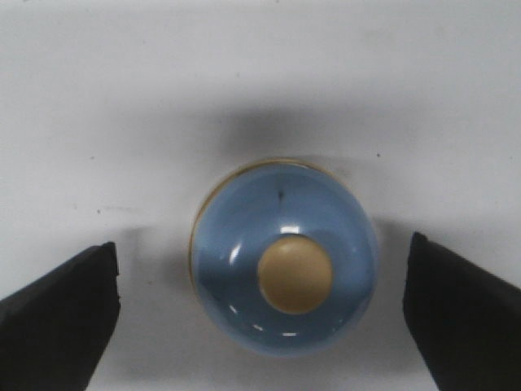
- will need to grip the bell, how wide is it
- In reality, the bell is 5.6 centimeters wide.
